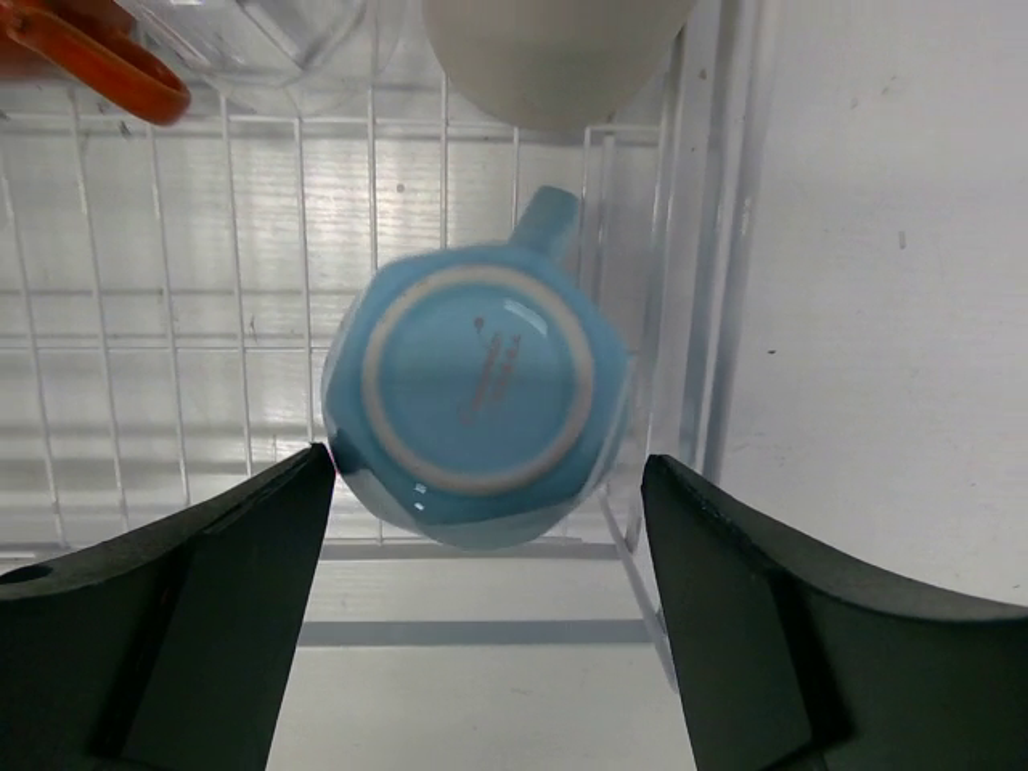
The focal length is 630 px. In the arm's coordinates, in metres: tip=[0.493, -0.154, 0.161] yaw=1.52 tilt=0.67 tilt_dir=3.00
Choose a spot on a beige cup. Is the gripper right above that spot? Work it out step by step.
Beige cup: at (546, 57)
Spot straight below the gripper: (486, 464)
Offset right in the image ≈ 0.015 m
Offset up in the image ≈ 0.097 m
Image right, in the arm's axes = (cos(yaw), sin(yaw)) = (cos(1.52), sin(1.52)) = (0.051, 0.999)
Image up, in the arm's axes = (-sin(yaw), cos(yaw)) = (-0.999, 0.051)
Move = offset right × image right + offset up × image up = 0.015 × (0.051, 0.999) + 0.097 × (-0.999, 0.051) = (-0.096, 0.020) m
Goal = tip + move = (0.493, -0.154) + (-0.096, 0.020) = (0.397, -0.134) m
Length of the move = √((-0.096)² + 0.020²) = 0.098 m
Lined up (within 0.02 m)? 0.098 ≥ 0.02, so no
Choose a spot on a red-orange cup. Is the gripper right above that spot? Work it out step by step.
Red-orange cup: at (89, 57)
Spot straight below the gripper: (486, 464)
Offset right in the image ≈ -0.111 m
Offset up in the image ≈ 0.102 m
Image right, in the arm's axes = (cos(yaw), sin(yaw)) = (cos(1.52), sin(1.52)) = (0.051, 0.999)
Image up, in the arm's axes = (-sin(yaw), cos(yaw)) = (-0.999, 0.051)
Move = offset right × image right + offset up × image up = -0.111 × (0.051, 0.999) + 0.102 × (-0.999, 0.051) = (-0.108, -0.106) m
Goal = tip + move = (0.493, -0.154) + (-0.108, -0.106) = (0.385, -0.260) m
Length of the move = √((-0.108)² + (-0.106)²) = 0.151 m
Lined up (within 0.02 m)? 0.151 ≥ 0.02, so no
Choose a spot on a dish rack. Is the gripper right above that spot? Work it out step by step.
Dish rack: at (240, 241)
Spot straight below the gripper: (486, 464)
Offset right in the image ≈ -0.105 m
Offset up in the image ≈ 0.053 m
Image right, in the arm's axes = (cos(yaw), sin(yaw)) = (cos(1.52), sin(1.52)) = (0.051, 0.999)
Image up, in the arm's axes = (-sin(yaw), cos(yaw)) = (-0.999, 0.051)
Move = offset right × image right + offset up × image up = -0.105 × (0.051, 0.999) + 0.053 × (-0.999, 0.051) = (-0.058, -0.102) m
Goal = tip + move = (0.493, -0.154) + (-0.058, -0.102) = (0.435, -0.256) m
Length of the move = √((-0.058)² + (-0.102)²) = 0.117 m
Lined up (within 0.02 m)? 0.117 ≥ 0.02, so no
